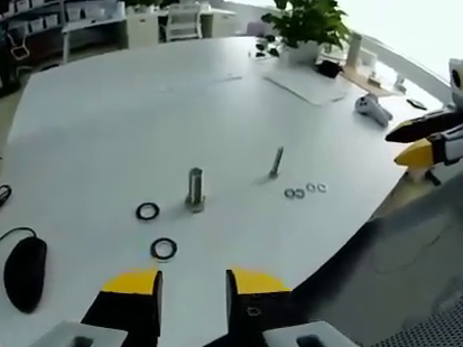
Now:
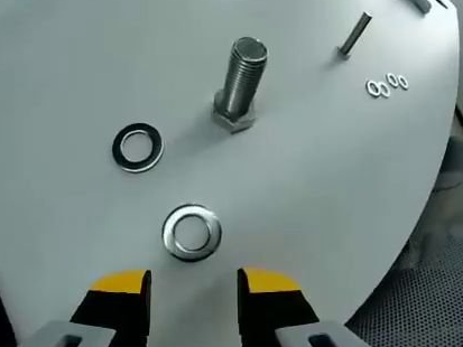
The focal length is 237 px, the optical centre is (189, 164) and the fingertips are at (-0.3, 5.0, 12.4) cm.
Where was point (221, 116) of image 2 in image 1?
[188, 203]
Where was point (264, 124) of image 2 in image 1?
[211, 210]
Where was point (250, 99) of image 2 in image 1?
[199, 196]
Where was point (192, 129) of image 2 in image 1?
[175, 207]
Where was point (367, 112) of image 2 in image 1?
[280, 207]
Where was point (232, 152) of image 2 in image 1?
[191, 220]
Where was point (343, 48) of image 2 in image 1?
[272, 171]
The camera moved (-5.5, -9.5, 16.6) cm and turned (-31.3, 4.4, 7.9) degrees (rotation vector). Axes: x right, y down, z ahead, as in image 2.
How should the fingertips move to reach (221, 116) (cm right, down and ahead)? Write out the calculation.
Same point in image 1: (188, 203)
Lens distortion: small
Corrected for the turn = (188, 203) rotated by (31.3, -4.4, -7.9) degrees = (165, 70)
Parallax in x = 165 − 221 = -56 px
Pixels from centre = 165 − 189 = -24 px
Depth = (focal length × move right − pixels from centre × move ahead) / parallax = (237 × (-5.5) − (-24) × 16.6) / (-56) = (-1303.5 − (-398.4)) / (-56) = -905.1 / (-56) = 16.2 cm
Right of the camera = (x − centre x) × depth / focal length = (221 − 189) × 16.2 / 237 = 2.2 cm
Down from the camera = (y − centre y) × depth / focal length = (116 − 164) × 16.2 / 237 = -3.3 cm
Offset = (right, down, depth) − fingertips = (2.2, -3.3, 16.2) − (-0.3, 5.0, 12.4) = (2.5, -8.3, 3.8) cm
Between the fingers? no
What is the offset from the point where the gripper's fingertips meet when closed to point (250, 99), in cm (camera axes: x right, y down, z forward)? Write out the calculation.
Same point in image 1: (199, 196)
Lens distortion: small
Corrected for the turn = (199, 196) rotated by (31.3, -4.4, -7.9) degrees = (175, 60)
Parallax in x = 175 − 250 = -75 px
Pixels from centre = 175 − 189 = -14 px
Depth = (focal length × move right − pixels from centre × move ahead) / parallax = (237 × (-5.5) − (-14) × 16.6) / (-75) = (-1303.5 − (-232.4)) / (-75) = -1071.1 / (-75) = 14.3 cm
Right of the camera ≈ 3.8 cm
Down from the camera ≈ -4.2 cm
Offset = (right, down, depth) − fingertips = (3.8, -4.2, 14.3) − (-0.3, 5.0, 12.4) = (4.1, -9.2, 1.9) cm
Between the fingers? no
